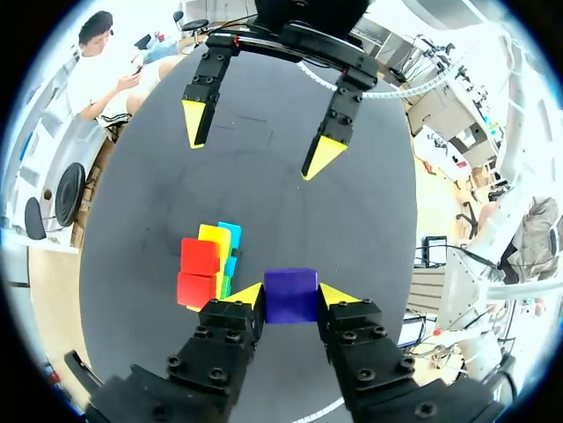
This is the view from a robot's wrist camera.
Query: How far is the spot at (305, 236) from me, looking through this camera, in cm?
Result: 28.6 centimeters.
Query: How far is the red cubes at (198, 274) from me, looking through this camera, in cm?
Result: 14.2 centimeters.
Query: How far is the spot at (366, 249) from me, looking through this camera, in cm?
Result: 30.1 centimeters.
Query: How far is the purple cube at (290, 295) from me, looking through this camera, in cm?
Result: 9.8 centimeters.
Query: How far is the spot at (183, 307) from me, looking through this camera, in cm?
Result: 22.5 centimeters.
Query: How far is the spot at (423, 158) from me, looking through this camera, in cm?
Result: 145.0 centimeters.
